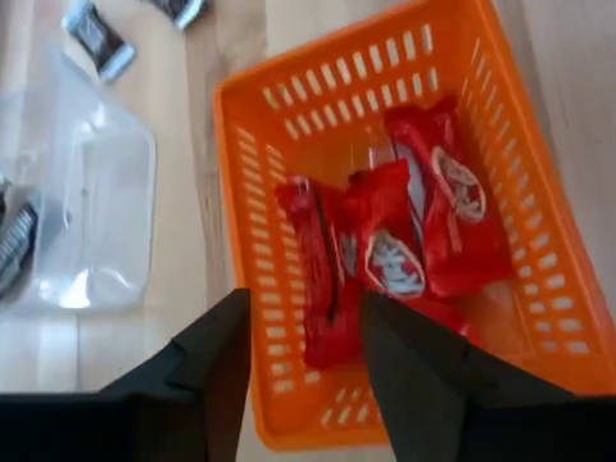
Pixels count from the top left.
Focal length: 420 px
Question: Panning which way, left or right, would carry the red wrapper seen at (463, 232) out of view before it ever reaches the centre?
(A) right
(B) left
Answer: B

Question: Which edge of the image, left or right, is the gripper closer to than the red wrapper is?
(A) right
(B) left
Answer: B

